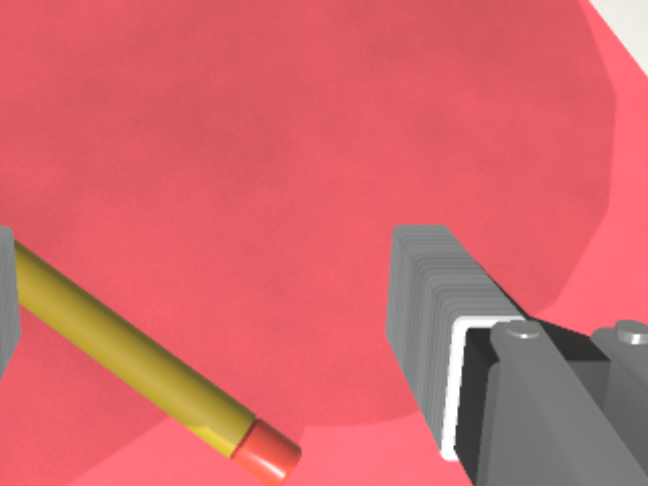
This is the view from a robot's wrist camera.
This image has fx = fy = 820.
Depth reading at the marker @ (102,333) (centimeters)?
17.8 cm
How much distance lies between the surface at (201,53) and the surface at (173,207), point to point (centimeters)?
4.8 cm
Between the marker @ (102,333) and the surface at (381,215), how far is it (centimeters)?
8.0 cm
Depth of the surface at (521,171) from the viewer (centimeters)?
23.3 cm
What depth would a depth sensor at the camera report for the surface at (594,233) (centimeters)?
23.0 cm
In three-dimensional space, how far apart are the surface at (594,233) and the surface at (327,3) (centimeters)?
9.7 cm
